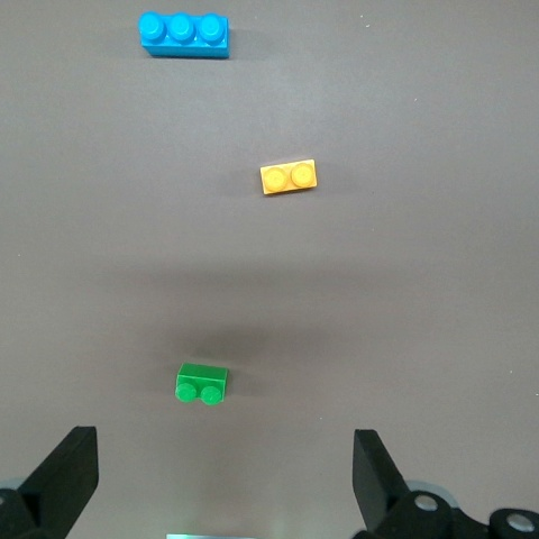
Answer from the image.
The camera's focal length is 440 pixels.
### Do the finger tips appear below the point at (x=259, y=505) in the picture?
Nope.

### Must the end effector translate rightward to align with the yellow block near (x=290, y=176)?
Yep.

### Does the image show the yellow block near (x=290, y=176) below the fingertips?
Nope.

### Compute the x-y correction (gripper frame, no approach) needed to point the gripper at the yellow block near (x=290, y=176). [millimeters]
The gripper should go 51 millimeters to the right and 146 millimeters up.

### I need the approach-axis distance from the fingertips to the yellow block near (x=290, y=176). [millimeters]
Looks like 361 millimeters.

